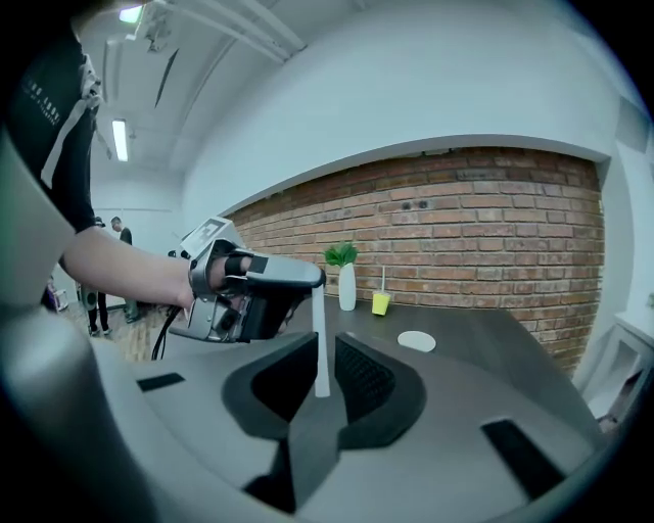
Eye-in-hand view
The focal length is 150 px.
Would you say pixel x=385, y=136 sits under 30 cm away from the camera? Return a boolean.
False

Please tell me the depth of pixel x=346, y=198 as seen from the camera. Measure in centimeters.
It's about 77.5 cm away.

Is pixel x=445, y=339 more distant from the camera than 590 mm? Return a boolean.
False

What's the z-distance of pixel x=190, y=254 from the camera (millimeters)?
Somewhere near 147 mm.

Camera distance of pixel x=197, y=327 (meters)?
Around 0.123 m.

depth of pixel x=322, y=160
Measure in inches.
The camera is 26.8 in from pixel x=322, y=160.

